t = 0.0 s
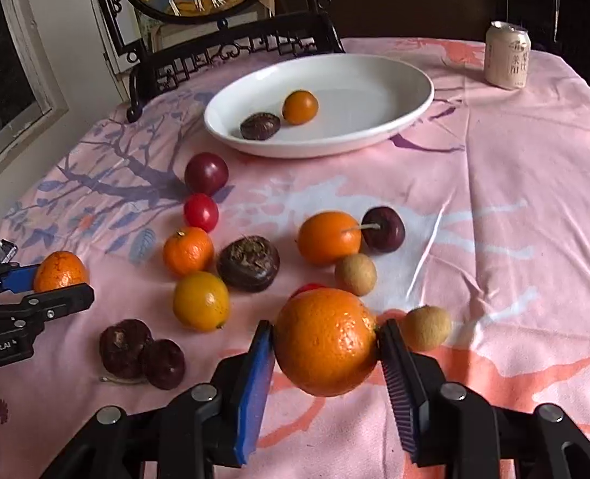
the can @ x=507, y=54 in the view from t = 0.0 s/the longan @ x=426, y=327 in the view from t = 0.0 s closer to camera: longan
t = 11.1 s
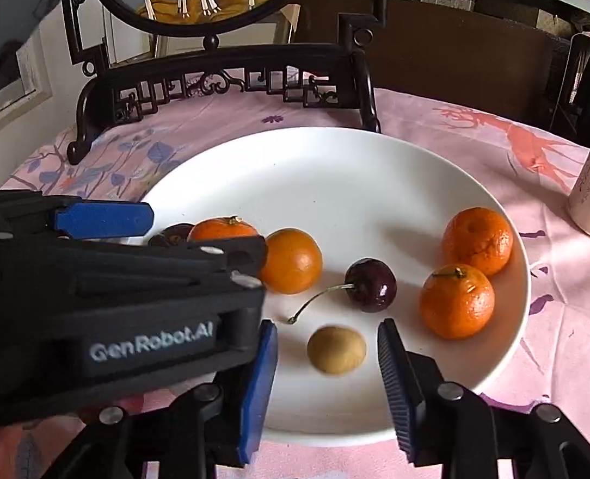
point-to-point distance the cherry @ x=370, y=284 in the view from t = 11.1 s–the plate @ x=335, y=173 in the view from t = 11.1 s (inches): 5.3
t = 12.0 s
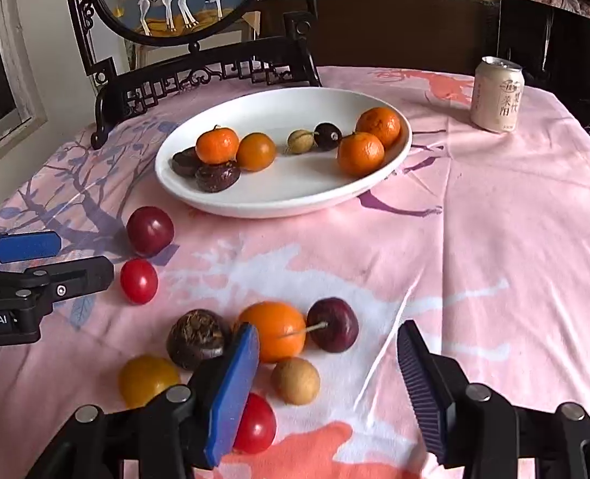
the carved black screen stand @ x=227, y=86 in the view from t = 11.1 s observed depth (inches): 15.0
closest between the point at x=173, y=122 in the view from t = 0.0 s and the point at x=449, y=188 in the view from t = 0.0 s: point at x=449, y=188 in the view from t = 0.0 s
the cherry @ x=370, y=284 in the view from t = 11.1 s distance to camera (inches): 6.7
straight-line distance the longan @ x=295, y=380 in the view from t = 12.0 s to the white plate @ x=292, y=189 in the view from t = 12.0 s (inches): 7.1
